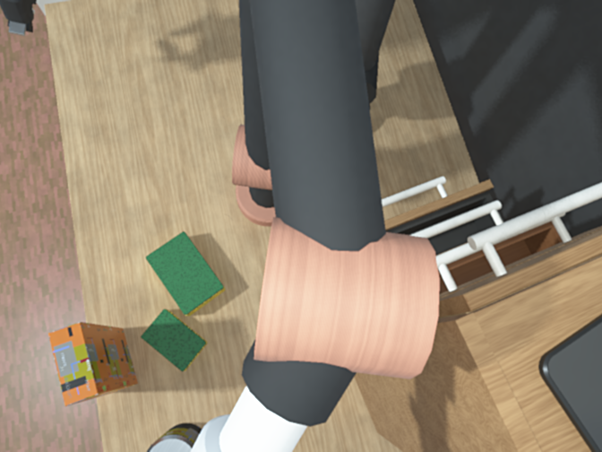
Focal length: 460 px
Tell me if the box near (91, 360) is farther away than the spot at (529, 193). no
The spot at (4, 206) or the sponge near (174, 340), farther from camera? Answer in a sentence. As for the spot at (4, 206) and the sponge near (174, 340), the farther away is the spot at (4, 206).
Range to the spot at (184, 239)? Answer in a sentence. The distance between the camera and the spot at (184, 239) comes out to 73.1 cm.
What's the depth of the spot at (543, 64) in this frame? Answer in a sentence. The camera depth at the spot at (543, 64) is 67.0 cm.
Can you tell me whether the spot at (140, 170) or the spot at (370, 89) is closer to the camera? Answer in a sentence. Measured from the camera, the closer of the spot at (140, 170) and the spot at (370, 89) is the spot at (370, 89).
For this image, determine the depth of the spot at (466, 269). Answer in a sentence. The camera sees the spot at (466, 269) at a depth of 58.1 cm.
